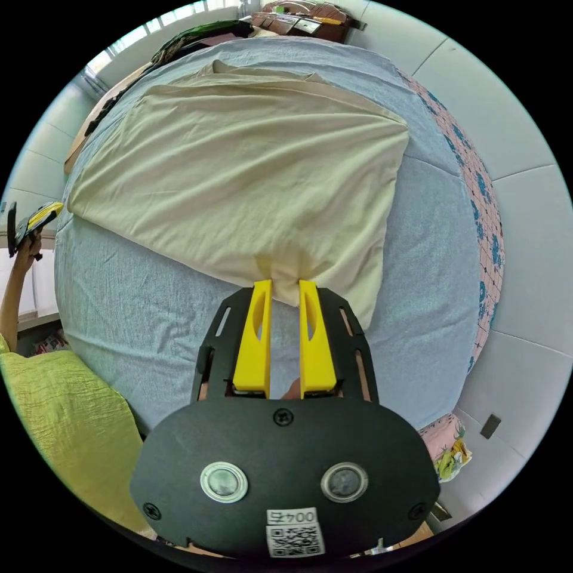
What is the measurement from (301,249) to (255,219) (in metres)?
0.076

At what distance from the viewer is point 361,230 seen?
214 millimetres

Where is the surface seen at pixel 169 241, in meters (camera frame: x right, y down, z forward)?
(-0.178, -0.075, 0.208)

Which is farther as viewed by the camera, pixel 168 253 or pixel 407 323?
pixel 407 323

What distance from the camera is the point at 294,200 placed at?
212 mm

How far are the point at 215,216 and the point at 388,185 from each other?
0.283m

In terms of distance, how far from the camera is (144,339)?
21.9 centimetres

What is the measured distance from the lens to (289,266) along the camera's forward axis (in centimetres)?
21.7

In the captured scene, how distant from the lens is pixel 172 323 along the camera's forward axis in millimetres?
220

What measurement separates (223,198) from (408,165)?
355 mm

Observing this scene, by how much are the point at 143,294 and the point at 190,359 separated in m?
0.132

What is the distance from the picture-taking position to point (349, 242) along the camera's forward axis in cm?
21.5

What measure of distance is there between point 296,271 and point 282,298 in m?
0.042

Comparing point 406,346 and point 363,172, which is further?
point 406,346

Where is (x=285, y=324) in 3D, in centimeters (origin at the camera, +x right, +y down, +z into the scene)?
(-0.1, 4.6, 22.7)

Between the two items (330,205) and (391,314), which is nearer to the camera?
(330,205)

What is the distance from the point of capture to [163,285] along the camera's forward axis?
21.4cm

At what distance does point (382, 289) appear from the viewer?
241 mm

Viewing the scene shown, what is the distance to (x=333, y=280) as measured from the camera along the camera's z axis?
215mm

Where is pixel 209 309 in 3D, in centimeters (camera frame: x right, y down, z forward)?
(-11.1, 2.6, 22.2)

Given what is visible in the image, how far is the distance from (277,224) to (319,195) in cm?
7.2
